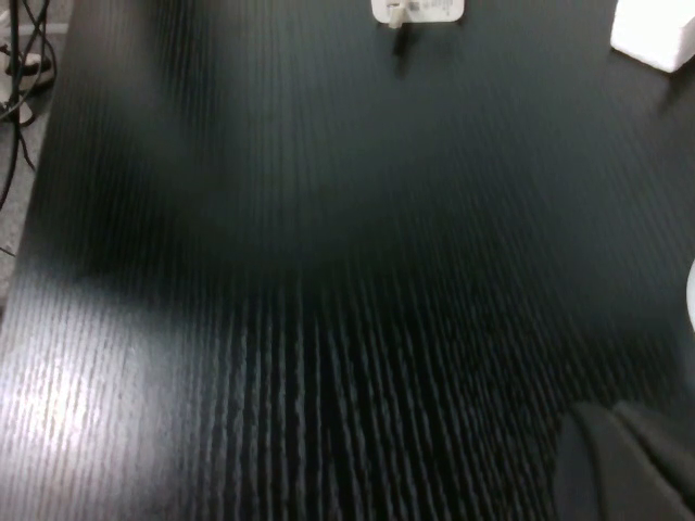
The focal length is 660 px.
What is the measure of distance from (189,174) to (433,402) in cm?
15.5

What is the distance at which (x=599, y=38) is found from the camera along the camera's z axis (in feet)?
1.050

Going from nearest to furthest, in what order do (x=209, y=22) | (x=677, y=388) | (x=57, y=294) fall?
(x=677, y=388) < (x=57, y=294) < (x=209, y=22)

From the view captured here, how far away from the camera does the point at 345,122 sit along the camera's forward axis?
12.15 inches

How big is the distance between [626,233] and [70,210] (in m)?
0.236

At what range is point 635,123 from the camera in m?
0.288

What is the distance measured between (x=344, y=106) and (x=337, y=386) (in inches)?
5.66

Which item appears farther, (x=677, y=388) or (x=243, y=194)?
(x=243, y=194)

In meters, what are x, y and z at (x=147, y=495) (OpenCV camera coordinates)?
(-0.066, 0.074, 0.221)

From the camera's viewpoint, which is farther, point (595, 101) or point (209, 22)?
point (209, 22)

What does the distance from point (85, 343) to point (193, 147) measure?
0.106m

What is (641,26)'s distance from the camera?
0.298m

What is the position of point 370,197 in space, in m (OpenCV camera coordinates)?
(0.011, -0.034, 0.283)

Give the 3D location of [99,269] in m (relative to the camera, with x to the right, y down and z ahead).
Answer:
(-0.103, -0.002, 0.277)

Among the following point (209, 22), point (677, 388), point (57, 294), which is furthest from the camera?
point (209, 22)

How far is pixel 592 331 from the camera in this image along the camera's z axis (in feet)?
0.777

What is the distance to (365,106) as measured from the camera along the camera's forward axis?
12.31 inches

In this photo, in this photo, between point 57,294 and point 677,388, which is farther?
point 57,294

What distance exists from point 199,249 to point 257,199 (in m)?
0.034

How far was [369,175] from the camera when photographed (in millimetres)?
289

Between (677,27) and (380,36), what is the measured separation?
0.449 ft

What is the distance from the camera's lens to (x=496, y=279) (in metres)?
0.253

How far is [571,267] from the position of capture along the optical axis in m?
0.252
